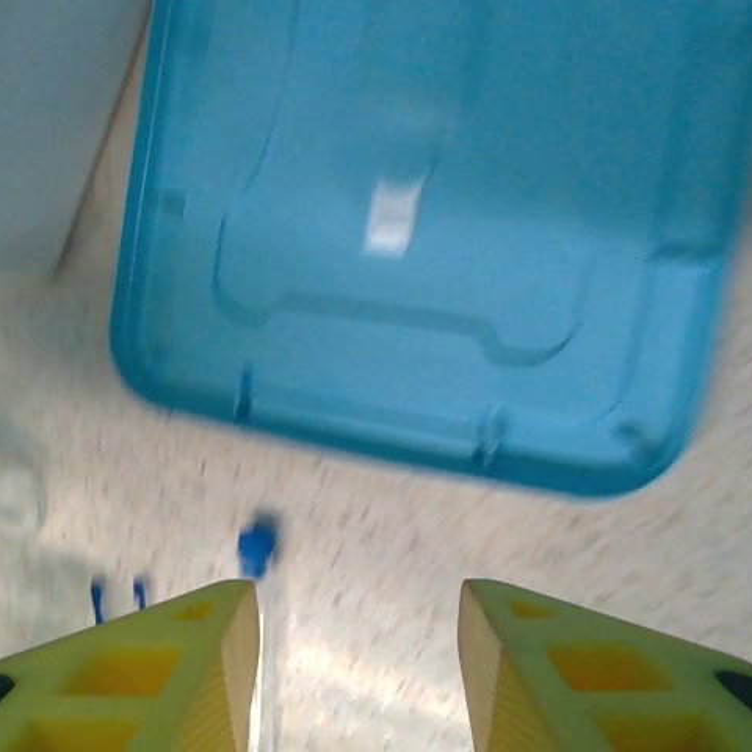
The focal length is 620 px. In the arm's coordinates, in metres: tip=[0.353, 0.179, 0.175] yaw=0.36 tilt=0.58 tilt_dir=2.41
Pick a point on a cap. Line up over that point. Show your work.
Cap: pixel (256, 545)
Spot straight below the gripper: (473, 487)
Offset right in the image ≈ -0.092 m
Offset up in the image ≈ -0.026 m
Image right, in the arm's axes = (cos(yaw), sin(yaw)) = (cos(0.36), sin(0.36)) = (0.936, 0.352)
Image up, in the arm's axes = (-sin(yaw), cos(yaw)) = (-0.352, 0.936)
Move = offset right × image right + offset up × image up = -0.092 × (0.936, 0.352) + (-0.026) × (-0.352, 0.936) = (-0.077, -0.057) m
Goal = tip + move = (0.353, 0.179) + (-0.077, -0.057) = (0.276, 0.122) m
Distance to move = √((-0.077)² + (-0.057)²) = 0.096 m
Already lined up (within 0.02 m)? 0.096 ≥ 0.02, so no
